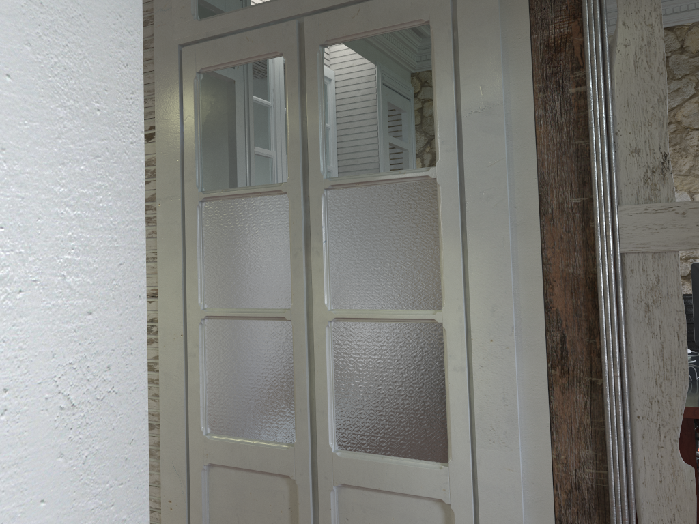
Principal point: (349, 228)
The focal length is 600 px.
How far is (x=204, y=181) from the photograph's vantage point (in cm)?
214

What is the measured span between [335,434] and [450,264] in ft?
2.12

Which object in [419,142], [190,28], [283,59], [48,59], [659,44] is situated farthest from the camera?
[190,28]

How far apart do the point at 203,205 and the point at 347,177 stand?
579 mm

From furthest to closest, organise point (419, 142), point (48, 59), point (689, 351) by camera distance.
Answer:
point (689, 351)
point (419, 142)
point (48, 59)

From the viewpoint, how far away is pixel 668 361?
1467 mm

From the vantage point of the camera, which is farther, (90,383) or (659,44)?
(659,44)

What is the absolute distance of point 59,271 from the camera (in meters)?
0.31

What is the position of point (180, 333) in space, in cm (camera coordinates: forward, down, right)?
(215, 38, -60)

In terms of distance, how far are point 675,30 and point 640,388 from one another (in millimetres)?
3402

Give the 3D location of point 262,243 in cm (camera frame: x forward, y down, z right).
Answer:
(201, 5, -29)

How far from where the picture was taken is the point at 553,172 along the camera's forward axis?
1598mm

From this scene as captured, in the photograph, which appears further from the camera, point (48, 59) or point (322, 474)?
point (322, 474)

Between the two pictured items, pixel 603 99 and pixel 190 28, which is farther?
pixel 190 28

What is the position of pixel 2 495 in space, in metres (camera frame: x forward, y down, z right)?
(0.28, 0.12, -0.16)

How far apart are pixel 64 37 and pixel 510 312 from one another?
57.5 inches

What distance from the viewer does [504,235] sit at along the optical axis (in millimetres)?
1637

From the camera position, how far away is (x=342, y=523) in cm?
185

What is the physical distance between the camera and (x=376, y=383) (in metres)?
1.81

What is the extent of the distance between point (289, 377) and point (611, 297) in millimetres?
1002

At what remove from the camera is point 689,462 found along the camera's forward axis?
282cm

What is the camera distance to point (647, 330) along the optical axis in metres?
1.49

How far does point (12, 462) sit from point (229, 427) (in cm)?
187
